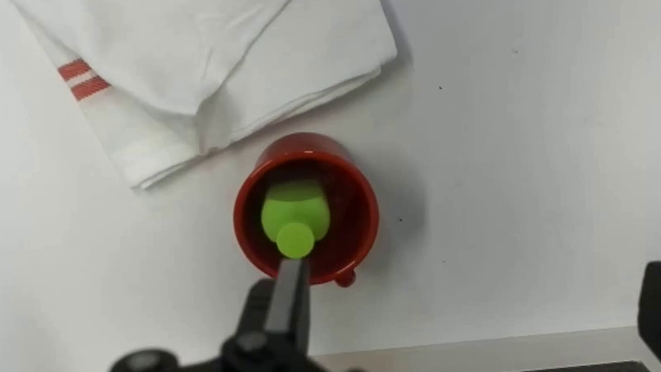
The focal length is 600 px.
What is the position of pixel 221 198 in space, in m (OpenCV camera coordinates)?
(-0.081, 0.010, 0.457)

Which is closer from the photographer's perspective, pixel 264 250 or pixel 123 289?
pixel 264 250

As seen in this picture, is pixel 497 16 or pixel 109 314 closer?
pixel 497 16

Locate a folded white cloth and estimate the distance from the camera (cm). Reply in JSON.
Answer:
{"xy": [291, 61], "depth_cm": 42.0}

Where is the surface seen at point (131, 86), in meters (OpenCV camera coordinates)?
(-0.122, -0.061, 0.380)

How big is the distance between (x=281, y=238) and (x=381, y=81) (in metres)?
0.140

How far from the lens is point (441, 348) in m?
0.490

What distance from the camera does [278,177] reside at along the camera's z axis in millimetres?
424

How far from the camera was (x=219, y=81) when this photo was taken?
0.418 m

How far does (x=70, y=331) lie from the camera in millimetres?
488

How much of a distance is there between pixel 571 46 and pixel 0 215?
43.5 centimetres

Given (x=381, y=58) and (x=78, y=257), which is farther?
(x=78, y=257)

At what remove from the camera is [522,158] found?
0.452 metres

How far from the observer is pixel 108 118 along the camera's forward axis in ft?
1.391

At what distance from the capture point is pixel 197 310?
0.484m

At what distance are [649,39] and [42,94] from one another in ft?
1.411

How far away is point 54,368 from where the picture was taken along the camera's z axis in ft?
1.636

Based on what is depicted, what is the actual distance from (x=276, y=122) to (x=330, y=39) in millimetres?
68
